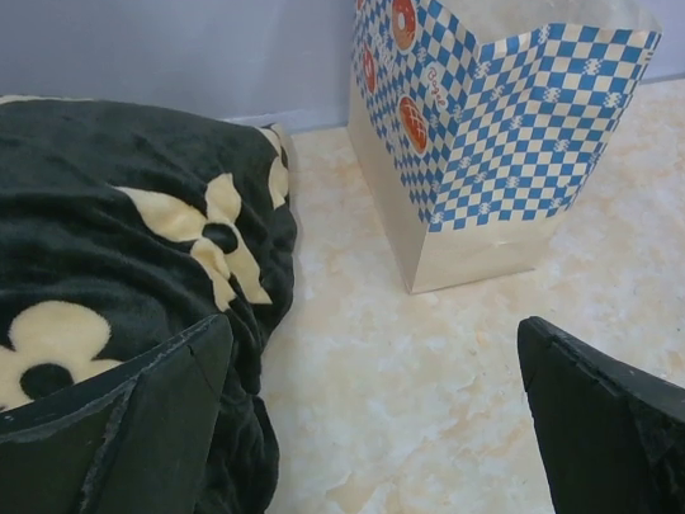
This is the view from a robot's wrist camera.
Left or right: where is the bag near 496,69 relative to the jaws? right
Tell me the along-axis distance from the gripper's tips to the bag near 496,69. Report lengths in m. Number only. 0.230
